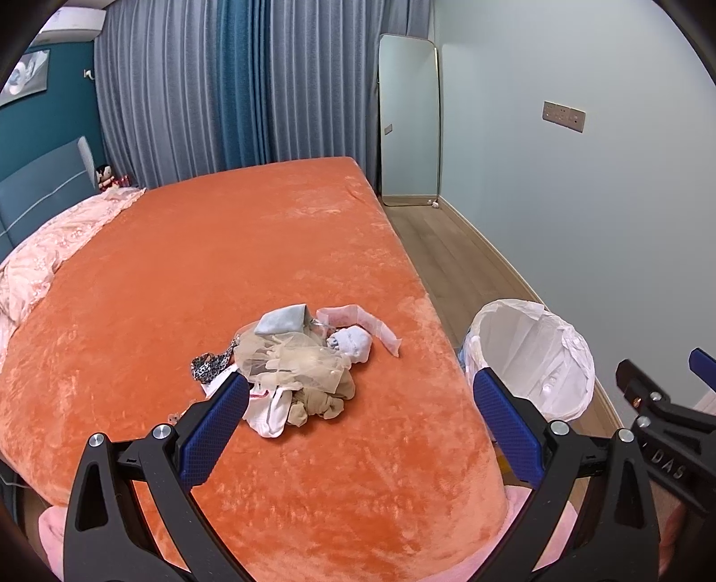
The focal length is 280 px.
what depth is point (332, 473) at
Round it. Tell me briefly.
Point (332, 473) appears at a camera distance of 27 centimeters.
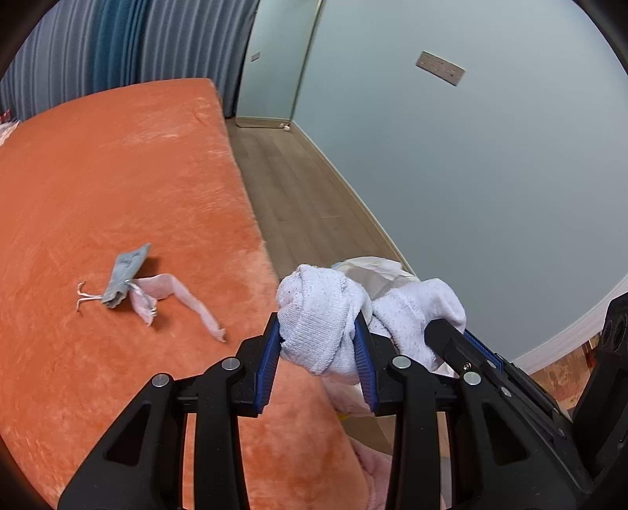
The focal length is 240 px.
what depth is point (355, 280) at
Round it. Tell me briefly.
Point (355, 280) appears at a camera distance of 40 centimeters.
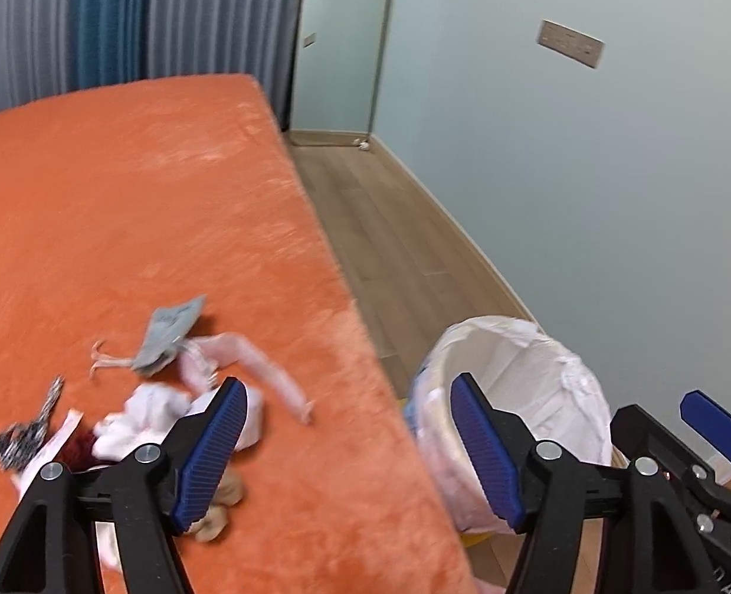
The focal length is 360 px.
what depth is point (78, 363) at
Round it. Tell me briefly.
Point (78, 363) appears at a camera distance of 30 centimeters.
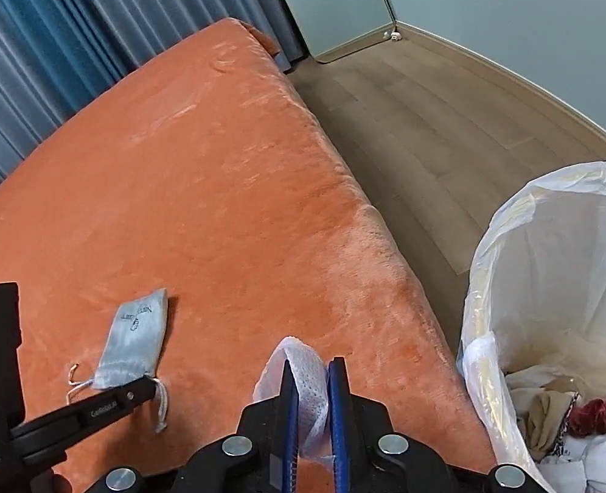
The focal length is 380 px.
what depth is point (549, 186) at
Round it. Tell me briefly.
Point (549, 186) appears at a camera distance of 20 centimeters.
